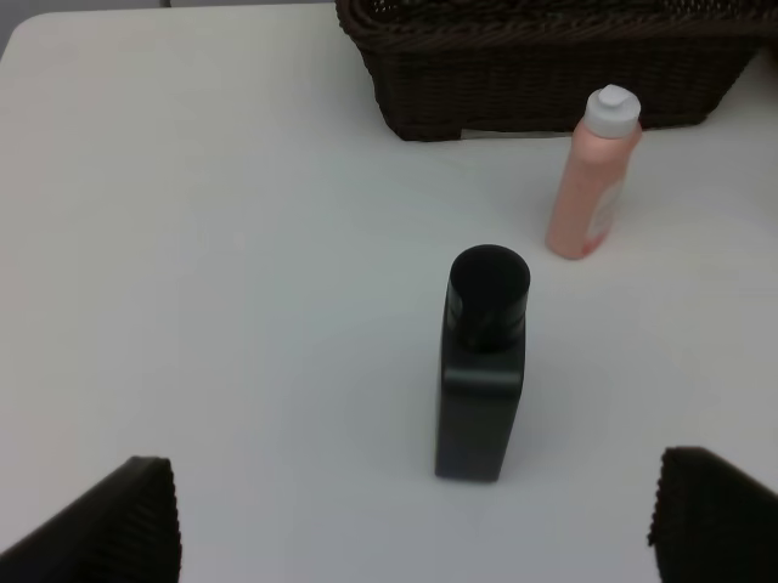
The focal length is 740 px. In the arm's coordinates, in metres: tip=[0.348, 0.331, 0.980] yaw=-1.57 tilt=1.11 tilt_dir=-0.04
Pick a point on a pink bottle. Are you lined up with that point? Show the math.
Pink bottle: pixel (593, 176)
Where the gripper would land if lowered straight down: below the image
Error right in the image: about 0.118 m
Error up in the image: about 0.252 m
Image right, in the arm's axes = (cos(yaw), sin(yaw)) = (cos(-1.57), sin(-1.57)) = (0.001, -1.000)
Image up, in the arm's axes = (-sin(yaw), cos(yaw)) = (1.000, 0.001)
Move = error right * image right + error up * image up = 0.118 * (0.001, -1.000) + 0.252 * (1.000, 0.001) = (0.252, -0.118) m
Goal = tip + move = (0.348, 0.331) + (0.252, -0.118) = (0.600, 0.213) m
Length of the move = sqrt(0.252^2 + (-0.118)^2) = 0.278 m
Lined up (within 0.02 m)? 0.278 >= 0.02, so no
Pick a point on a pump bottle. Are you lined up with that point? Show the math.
Pump bottle: pixel (483, 377)
Where the gripper would land if lowered straight down: below the image
Error right in the image: about 0.042 m
Error up in the image: about 0.107 m
Image right, in the arm's axes = (cos(yaw), sin(yaw)) = (cos(-1.57), sin(-1.57)) = (0.001, -1.000)
Image up, in the arm's axes = (-sin(yaw), cos(yaw)) = (1.000, 0.001)
Move = error right * image right + error up * image up = 0.042 * (0.001, -1.000) + 0.107 * (1.000, 0.001) = (0.107, -0.042) m
Goal = tip + move = (0.348, 0.331) + (0.107, -0.042) = (0.455, 0.289) m
Length of the move = sqrt(0.107^2 + (-0.042)^2) = 0.115 m
Lined up (within 0.02 m)? 0.115 >= 0.02, so no
